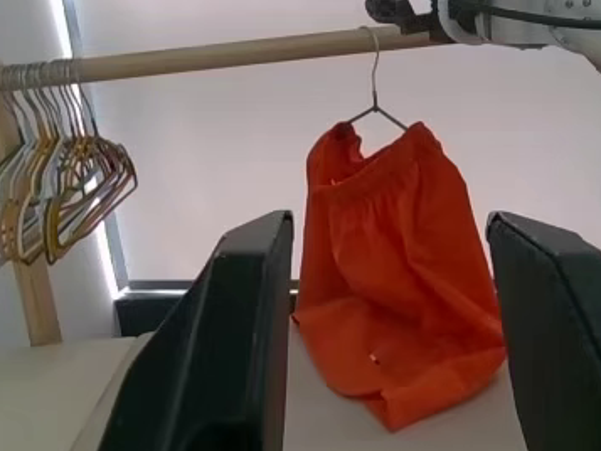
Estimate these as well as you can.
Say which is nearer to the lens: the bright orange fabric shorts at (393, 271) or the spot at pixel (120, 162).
bright orange fabric shorts at (393, 271)
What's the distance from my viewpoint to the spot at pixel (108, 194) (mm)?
853
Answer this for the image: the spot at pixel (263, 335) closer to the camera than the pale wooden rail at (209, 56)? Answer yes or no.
yes
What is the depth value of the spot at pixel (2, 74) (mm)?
762
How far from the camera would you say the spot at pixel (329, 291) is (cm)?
77.1
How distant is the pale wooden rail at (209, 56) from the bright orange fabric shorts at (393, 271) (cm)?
33.2
